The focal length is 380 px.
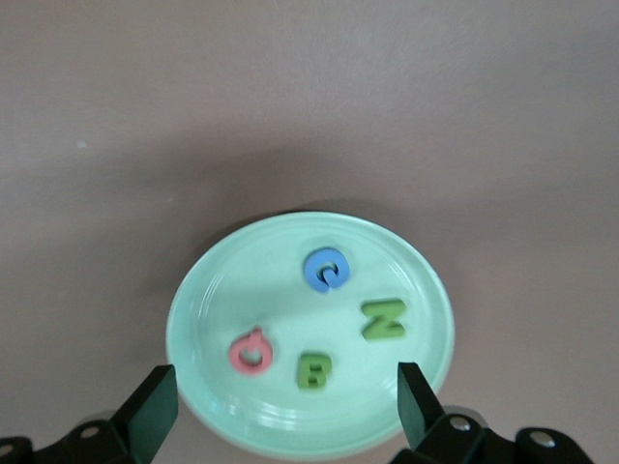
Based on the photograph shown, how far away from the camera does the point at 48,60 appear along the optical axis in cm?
22.1

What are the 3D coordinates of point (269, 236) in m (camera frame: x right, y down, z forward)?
(-0.028, 0.002, 0.252)

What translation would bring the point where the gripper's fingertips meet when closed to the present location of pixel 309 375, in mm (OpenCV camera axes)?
(9, 49, 122)

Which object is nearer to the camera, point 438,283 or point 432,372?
point 438,283

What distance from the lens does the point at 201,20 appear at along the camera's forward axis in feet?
0.713

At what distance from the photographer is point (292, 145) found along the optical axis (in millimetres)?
241

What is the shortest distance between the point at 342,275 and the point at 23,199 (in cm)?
22.0

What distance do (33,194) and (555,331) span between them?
0.393 metres

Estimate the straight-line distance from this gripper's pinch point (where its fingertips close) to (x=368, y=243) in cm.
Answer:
11.7

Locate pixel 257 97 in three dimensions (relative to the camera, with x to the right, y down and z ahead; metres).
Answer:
(-0.033, -0.085, 0.232)

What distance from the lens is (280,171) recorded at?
246mm

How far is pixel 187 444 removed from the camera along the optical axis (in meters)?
0.314

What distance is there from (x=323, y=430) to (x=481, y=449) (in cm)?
22.9

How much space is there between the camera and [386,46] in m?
0.225

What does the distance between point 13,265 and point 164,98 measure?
162 millimetres

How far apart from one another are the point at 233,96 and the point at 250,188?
58mm

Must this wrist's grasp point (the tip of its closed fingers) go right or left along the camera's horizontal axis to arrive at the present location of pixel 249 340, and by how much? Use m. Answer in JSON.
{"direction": "left", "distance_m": 0.035}

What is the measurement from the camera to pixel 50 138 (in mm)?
234

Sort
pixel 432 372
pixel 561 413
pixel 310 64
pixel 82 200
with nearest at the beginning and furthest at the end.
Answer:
pixel 310 64 → pixel 82 200 → pixel 432 372 → pixel 561 413

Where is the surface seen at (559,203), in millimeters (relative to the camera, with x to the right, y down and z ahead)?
(174, -21, 260)

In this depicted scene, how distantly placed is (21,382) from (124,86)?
0.794 feet

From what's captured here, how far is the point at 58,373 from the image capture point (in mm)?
288

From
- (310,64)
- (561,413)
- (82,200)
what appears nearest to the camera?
(310,64)

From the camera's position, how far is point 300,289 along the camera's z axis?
27.0cm

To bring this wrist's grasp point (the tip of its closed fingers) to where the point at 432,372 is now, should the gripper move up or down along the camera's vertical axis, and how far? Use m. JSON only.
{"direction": "down", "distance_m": 0.042}

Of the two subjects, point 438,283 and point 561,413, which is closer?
point 438,283
